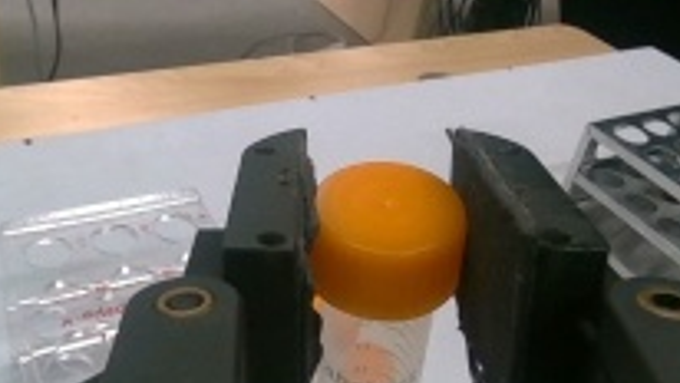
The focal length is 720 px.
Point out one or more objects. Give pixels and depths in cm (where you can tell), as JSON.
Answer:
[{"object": "orange-capped tube", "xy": [368, 331], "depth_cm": 9.8}, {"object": "clear rack", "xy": [100, 278]}]

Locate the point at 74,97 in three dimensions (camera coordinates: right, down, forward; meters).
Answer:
(-0.192, -0.068, 0.507)

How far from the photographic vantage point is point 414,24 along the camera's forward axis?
6.517 ft

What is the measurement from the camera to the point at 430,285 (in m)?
0.094

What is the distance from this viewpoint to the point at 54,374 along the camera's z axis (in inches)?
8.67

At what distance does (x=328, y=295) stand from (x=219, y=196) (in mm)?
322

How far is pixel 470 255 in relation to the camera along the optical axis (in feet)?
0.318

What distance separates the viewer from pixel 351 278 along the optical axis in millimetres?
92

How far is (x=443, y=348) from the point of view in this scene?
0.347 meters

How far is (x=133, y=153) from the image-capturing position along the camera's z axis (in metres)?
0.431

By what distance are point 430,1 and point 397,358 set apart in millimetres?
1943

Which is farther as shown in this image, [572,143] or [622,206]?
[572,143]

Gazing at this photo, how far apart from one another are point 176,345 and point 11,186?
1.189 feet

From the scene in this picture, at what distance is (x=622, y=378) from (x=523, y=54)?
0.677 metres

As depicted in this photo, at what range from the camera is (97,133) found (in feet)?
1.447

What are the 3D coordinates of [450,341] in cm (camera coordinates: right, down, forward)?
(5.3, 7.3, 35.2)

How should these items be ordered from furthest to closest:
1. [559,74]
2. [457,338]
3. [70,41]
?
[70,41], [559,74], [457,338]

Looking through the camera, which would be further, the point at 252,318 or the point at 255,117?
the point at 255,117
